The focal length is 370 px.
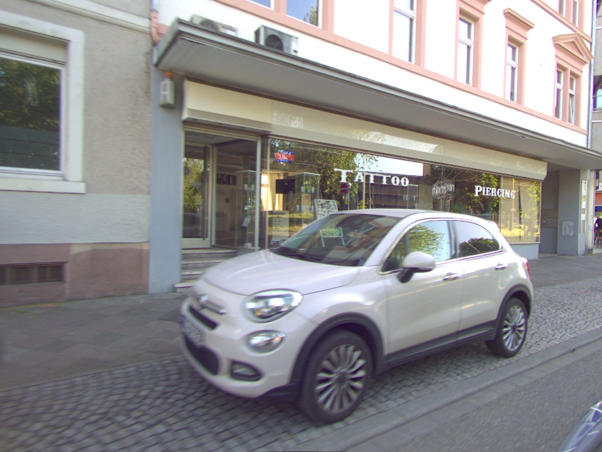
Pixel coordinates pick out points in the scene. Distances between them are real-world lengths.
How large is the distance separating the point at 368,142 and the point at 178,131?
430 centimetres

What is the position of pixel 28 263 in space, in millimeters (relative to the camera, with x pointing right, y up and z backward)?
(-3850, -506, -5311)

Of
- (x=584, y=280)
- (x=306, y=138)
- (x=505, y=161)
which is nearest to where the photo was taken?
(x=306, y=138)

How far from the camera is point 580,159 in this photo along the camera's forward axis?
14.2 meters

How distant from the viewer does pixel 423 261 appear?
3.90 meters

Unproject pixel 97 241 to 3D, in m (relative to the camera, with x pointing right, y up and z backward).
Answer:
(-3.10, -0.23, -5.73)

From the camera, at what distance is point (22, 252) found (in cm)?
523

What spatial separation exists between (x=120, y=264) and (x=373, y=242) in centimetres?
441

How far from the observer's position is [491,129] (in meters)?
9.75

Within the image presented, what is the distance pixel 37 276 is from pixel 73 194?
1.24m

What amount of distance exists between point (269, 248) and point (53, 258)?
3.49 metres

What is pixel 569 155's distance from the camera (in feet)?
44.0

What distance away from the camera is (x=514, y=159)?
39.4 ft

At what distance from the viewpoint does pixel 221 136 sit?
25.6 ft

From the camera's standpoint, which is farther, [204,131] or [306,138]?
[306,138]

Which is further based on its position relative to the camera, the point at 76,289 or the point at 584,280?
the point at 584,280

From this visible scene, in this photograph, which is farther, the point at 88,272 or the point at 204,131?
the point at 204,131

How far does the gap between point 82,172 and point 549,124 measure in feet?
49.8

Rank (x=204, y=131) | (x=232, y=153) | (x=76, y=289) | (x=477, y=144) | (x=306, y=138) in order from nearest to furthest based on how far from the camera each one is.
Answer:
(x=76, y=289) → (x=204, y=131) → (x=306, y=138) → (x=477, y=144) → (x=232, y=153)

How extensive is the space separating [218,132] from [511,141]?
904cm

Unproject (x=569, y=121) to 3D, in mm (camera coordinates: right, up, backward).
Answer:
(10598, 3984, -14655)

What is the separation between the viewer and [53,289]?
5438 millimetres

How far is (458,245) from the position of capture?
3748mm
